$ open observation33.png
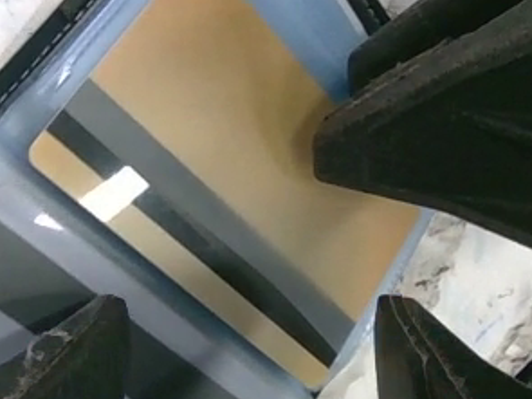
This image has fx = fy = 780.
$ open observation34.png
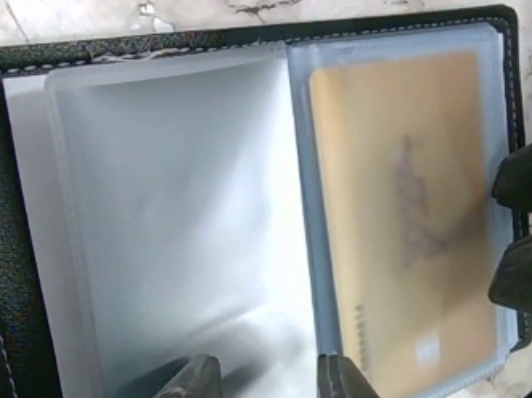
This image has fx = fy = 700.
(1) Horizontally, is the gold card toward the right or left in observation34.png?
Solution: right
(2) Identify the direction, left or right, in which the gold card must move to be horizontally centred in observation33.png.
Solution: right
